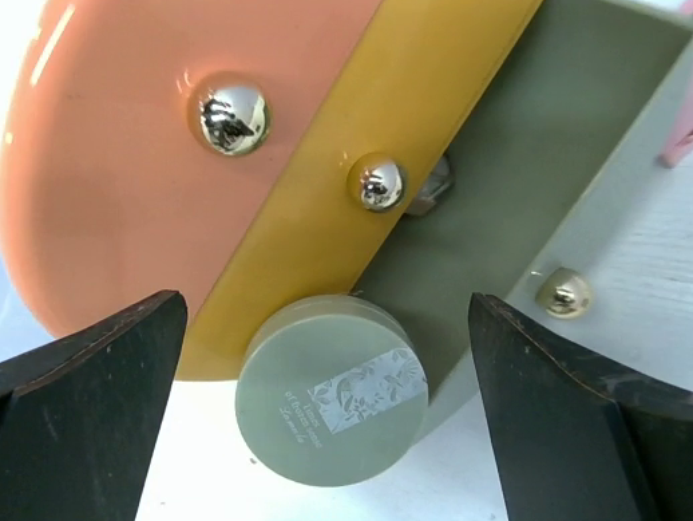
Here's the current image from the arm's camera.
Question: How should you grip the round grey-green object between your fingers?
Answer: Close your fingers gently on its opposite sides and keep it steady as you lift, so it doesn't slip.

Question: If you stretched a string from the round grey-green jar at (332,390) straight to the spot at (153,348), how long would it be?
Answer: A string stretched from the round grey-green jar at (332,390) to the spot at (153,348) would measure 89 mm.

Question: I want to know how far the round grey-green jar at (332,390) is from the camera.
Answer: The distance from the camera to the round grey-green jar at (332,390) is 202 mm.

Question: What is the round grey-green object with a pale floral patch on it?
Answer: A round lidded container

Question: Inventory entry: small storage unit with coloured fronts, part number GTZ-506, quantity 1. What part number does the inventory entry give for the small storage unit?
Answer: The part number given is GTZ-506.

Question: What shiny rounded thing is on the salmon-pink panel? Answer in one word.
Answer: Knob

